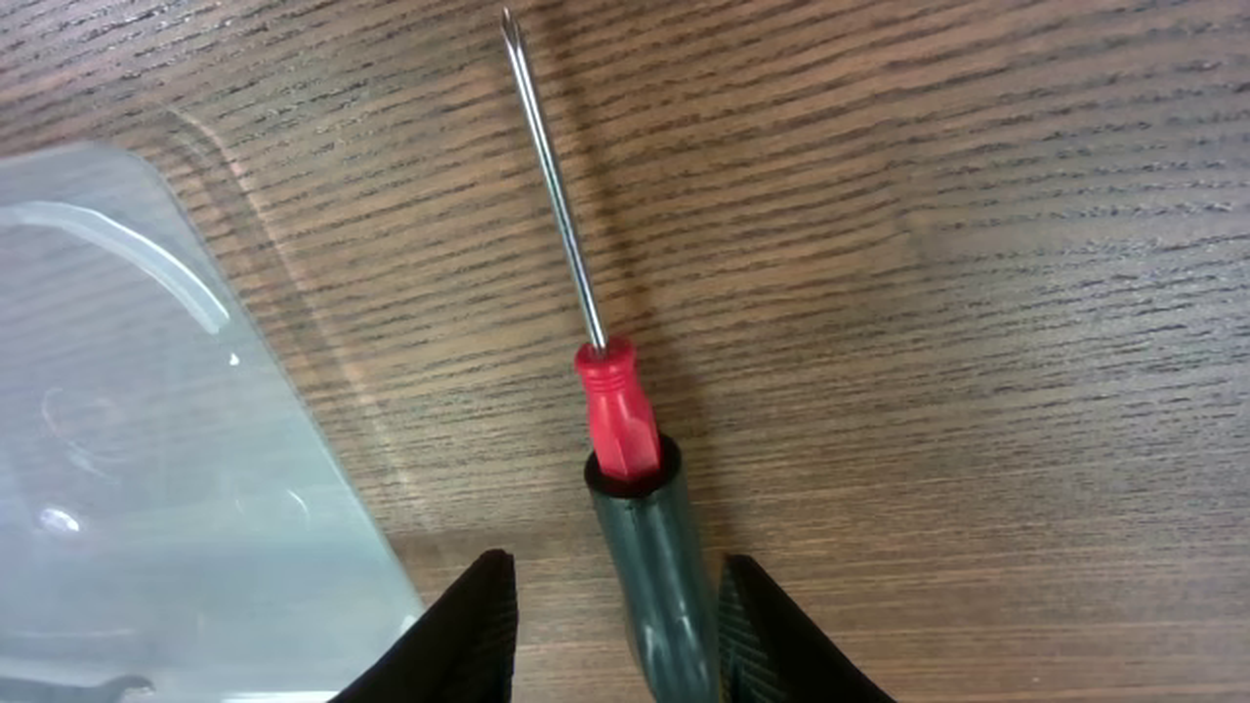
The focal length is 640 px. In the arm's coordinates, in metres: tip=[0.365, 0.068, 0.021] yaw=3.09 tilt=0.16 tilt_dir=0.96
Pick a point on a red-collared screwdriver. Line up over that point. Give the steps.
Red-collared screwdriver: at (622, 413)
Where the gripper would land: (626, 502)
Gap right in the picture ~ -0.001 m
Gap up in the picture ~ 0.016 m
Picture right, in the arm's axes = (cos(yaw), sin(yaw)) = (cos(3.09), sin(3.09)) = (-0.999, 0.052)
Picture up, in the arm's axes = (-sin(yaw), cos(yaw)) = (-0.052, -0.999)
Move = gap right * picture right + gap up * picture up = -0.001 * (-0.999, 0.052) + 0.016 * (-0.052, -0.999) = (0.000, -0.016) m
Target = tip + move = (0.365, 0.068) + (0.000, -0.016) = (0.365, 0.052) m
Distance to move = sqrt(0.000**2 + (-0.016)**2) = 0.016 m
Lined up before the move (within 0.02 m)? 0.016 < 0.02, so yes
